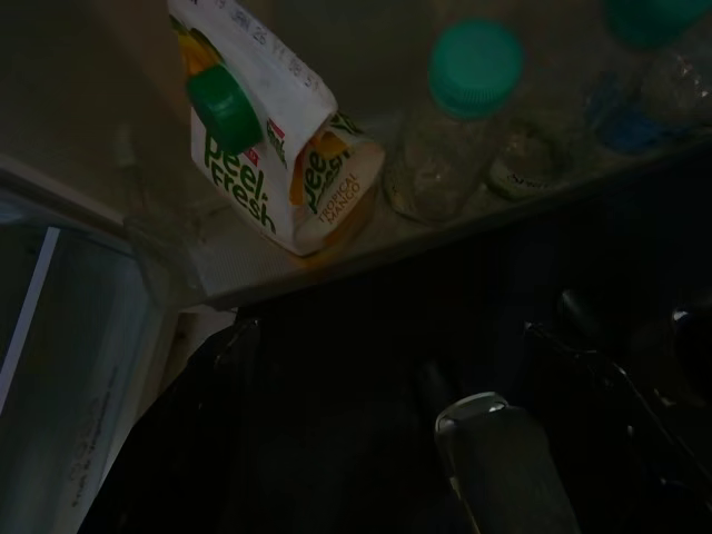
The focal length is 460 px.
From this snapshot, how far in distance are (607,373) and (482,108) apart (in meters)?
0.118

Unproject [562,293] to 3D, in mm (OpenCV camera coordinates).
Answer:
(282, 38, 627)

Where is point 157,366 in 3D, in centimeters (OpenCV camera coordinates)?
(-24.3, 12.1, 54.3)

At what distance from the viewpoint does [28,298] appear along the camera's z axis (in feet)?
1.110

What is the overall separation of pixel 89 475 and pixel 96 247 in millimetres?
256

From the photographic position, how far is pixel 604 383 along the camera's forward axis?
0.256 feet

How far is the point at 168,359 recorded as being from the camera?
23.01 inches

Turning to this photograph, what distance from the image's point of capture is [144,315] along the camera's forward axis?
0.519 metres

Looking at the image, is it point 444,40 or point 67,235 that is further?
point 67,235

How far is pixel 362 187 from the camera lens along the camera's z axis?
212 mm

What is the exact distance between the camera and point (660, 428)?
6.8 cm

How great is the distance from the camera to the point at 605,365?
0.082m

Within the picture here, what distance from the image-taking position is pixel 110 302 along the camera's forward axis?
0.464 metres

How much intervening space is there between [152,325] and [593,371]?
1.735 ft

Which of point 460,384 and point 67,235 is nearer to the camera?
point 67,235

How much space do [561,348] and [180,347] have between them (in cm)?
57.5
